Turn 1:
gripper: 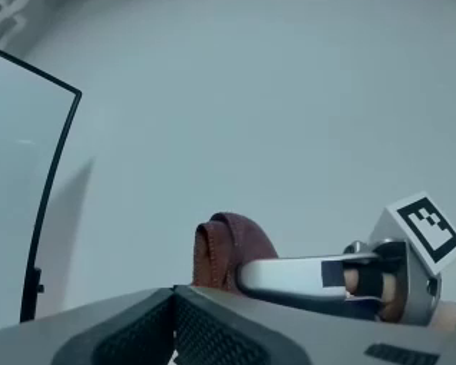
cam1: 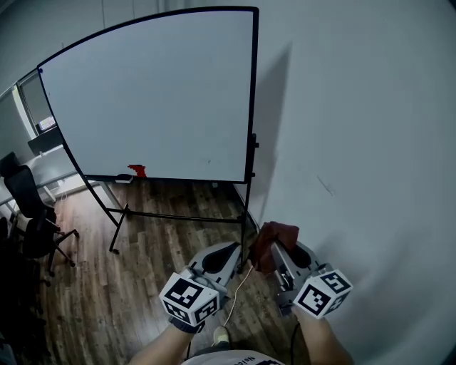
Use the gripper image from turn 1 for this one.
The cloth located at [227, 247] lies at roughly 0.169 m from the camera.
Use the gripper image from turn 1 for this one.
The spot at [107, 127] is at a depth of 0.804 m.
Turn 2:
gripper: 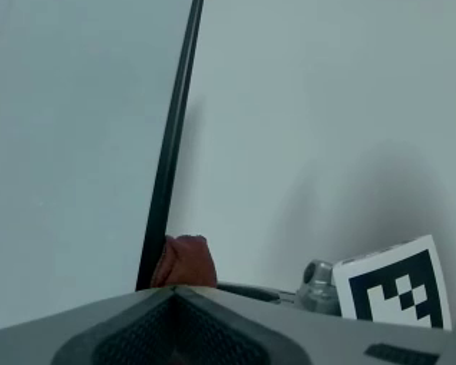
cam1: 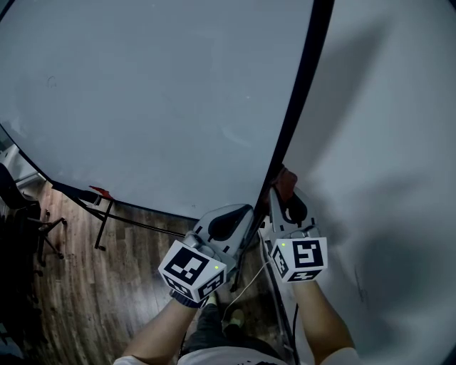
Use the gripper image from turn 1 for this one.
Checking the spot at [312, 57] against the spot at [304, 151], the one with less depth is the spot at [304, 151].
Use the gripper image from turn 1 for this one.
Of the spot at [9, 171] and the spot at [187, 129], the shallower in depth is the spot at [9, 171].
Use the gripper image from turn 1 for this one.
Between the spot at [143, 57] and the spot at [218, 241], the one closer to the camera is the spot at [218, 241].
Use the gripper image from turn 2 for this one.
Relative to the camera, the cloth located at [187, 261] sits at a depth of 0.166 m.
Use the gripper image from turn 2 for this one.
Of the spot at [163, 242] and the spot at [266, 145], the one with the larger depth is the spot at [266, 145].
